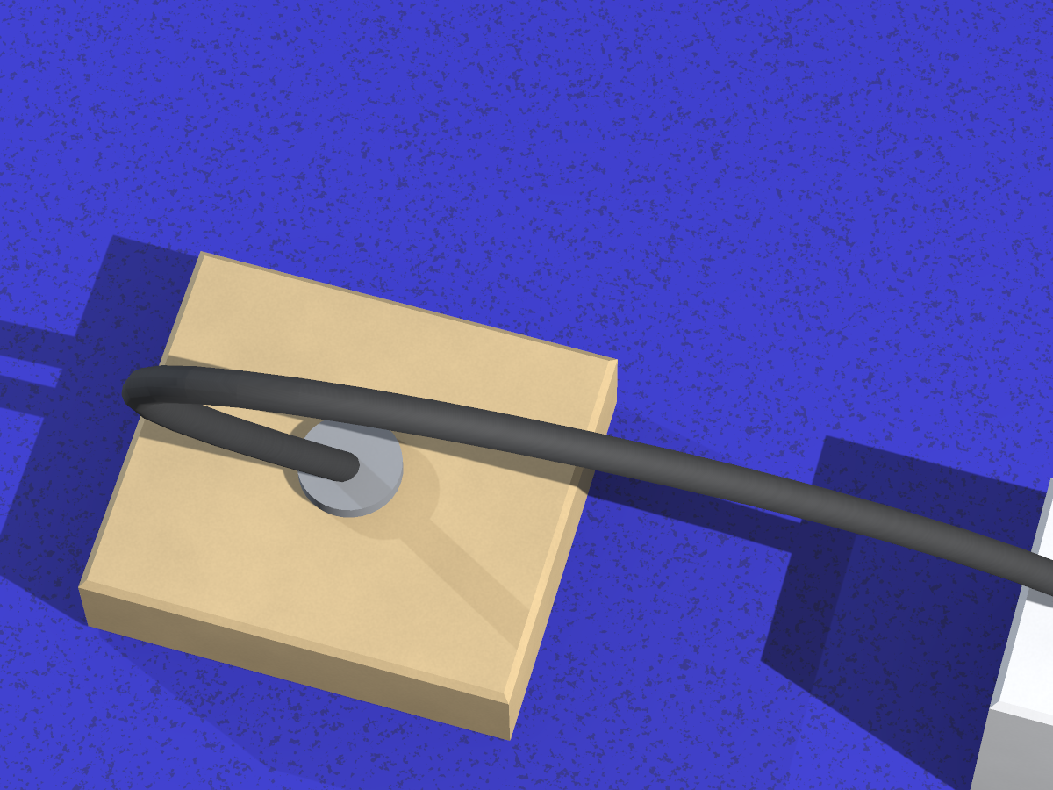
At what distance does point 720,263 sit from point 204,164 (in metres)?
0.155

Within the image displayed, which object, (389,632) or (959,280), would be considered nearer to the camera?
(389,632)

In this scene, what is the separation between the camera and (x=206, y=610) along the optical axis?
120.7cm

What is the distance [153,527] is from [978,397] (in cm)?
24.1

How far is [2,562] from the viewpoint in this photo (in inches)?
49.17

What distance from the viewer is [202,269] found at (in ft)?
4.107

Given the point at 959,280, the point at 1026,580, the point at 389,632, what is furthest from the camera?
the point at 959,280

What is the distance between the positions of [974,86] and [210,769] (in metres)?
0.307

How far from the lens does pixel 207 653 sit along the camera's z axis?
123.0cm

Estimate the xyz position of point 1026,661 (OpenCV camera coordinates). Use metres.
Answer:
(0.131, 0.070, 1.157)

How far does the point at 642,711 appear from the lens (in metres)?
1.228

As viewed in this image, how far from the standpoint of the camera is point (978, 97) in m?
1.309

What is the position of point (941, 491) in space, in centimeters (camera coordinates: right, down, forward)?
(11.8, 2.7, 125.5)

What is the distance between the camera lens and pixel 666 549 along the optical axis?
1248mm

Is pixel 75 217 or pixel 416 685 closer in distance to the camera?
pixel 416 685

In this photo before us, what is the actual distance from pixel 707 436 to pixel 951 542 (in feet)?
0.597

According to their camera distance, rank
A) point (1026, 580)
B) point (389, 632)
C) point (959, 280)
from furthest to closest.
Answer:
point (959, 280) > point (389, 632) > point (1026, 580)

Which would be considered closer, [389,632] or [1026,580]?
[1026,580]

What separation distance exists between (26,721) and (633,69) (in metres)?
0.268

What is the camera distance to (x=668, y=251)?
1.289m

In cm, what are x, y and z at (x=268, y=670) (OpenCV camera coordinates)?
(-7.2, 7.6, 122.8)

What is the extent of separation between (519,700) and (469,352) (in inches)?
3.92

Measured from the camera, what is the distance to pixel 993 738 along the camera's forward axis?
3.843 ft
